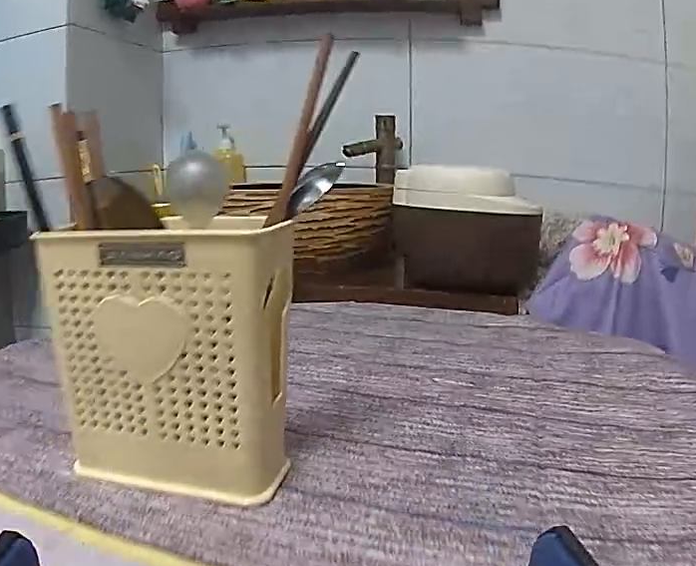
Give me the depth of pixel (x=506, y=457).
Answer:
0.385 meters
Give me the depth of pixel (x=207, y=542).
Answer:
0.287 meters
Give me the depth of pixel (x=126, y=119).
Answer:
1.239 meters
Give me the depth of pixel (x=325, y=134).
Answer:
1.361 meters
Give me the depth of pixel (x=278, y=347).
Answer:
0.341 meters
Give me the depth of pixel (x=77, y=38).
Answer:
1.033 meters
